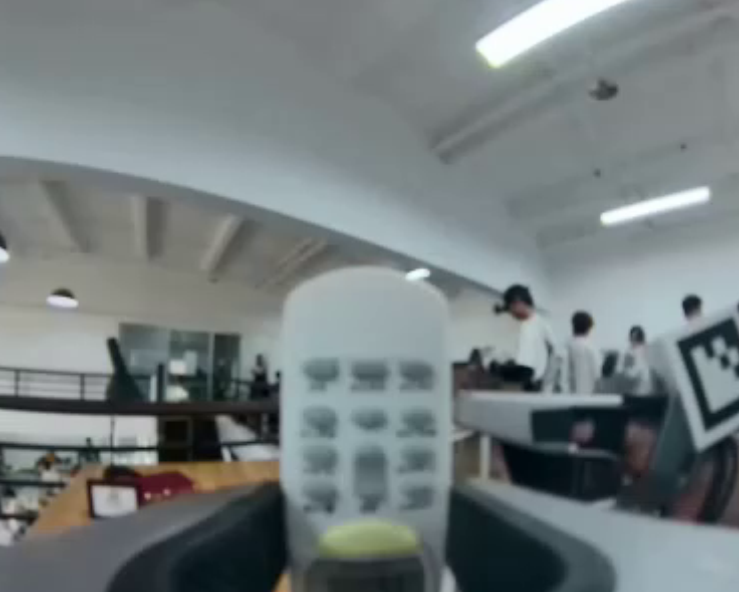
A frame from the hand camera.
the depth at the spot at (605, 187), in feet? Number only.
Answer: 10.5
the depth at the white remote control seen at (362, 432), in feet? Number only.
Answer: 0.3
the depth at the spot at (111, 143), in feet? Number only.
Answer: 4.1
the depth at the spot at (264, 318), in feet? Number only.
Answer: 23.9
